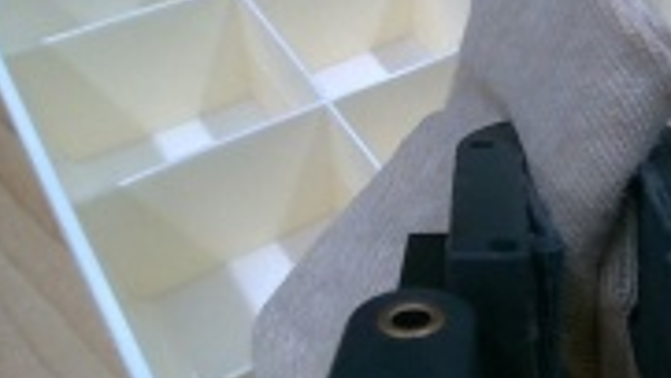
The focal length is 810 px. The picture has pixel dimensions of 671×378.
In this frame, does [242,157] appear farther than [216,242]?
No

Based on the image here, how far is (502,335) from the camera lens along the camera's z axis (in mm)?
71

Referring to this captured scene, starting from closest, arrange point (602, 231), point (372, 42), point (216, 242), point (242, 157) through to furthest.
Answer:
point (602, 231), point (242, 157), point (216, 242), point (372, 42)

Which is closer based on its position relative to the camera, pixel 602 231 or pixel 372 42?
pixel 602 231

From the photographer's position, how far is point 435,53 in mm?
288

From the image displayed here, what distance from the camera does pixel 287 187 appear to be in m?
0.230

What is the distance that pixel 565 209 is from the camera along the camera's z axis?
0.088 metres

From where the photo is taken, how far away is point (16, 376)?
22.9cm

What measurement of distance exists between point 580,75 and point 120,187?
0.137 metres

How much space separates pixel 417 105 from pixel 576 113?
145 mm

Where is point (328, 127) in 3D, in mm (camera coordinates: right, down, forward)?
(-1, -16, 219)

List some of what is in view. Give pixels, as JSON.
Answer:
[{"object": "sock", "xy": [557, 38]}]

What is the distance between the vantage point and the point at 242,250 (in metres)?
0.241

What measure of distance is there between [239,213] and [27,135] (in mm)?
67

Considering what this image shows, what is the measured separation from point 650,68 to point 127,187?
0.145 m

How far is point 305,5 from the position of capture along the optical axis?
262 millimetres

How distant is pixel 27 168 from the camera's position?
0.889ft

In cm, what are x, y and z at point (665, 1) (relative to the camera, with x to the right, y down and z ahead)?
(11.0, -6.2, 25.1)
